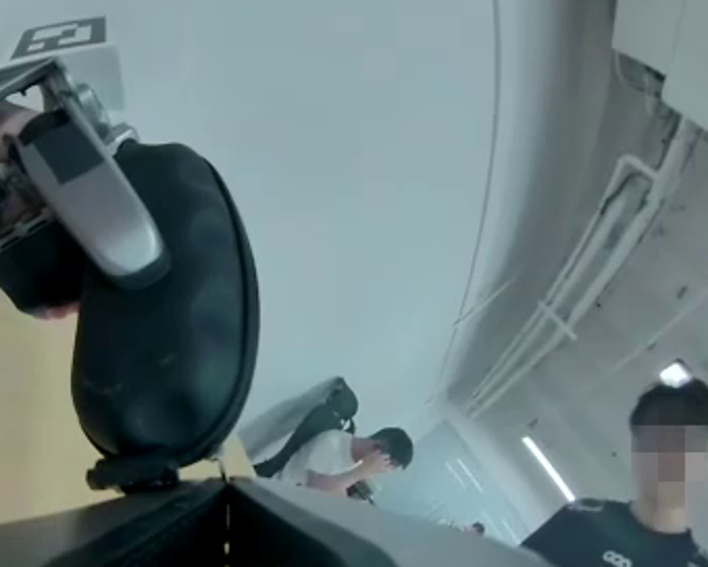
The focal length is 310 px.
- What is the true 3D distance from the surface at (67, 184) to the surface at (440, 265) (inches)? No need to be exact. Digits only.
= 63
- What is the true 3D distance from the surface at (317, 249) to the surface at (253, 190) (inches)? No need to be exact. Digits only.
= 12
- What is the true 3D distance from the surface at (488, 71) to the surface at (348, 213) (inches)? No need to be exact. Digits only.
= 26
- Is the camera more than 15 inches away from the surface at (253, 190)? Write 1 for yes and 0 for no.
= 1
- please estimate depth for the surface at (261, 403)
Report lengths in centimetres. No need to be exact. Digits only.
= 141
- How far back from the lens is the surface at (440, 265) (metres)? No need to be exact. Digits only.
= 1.61
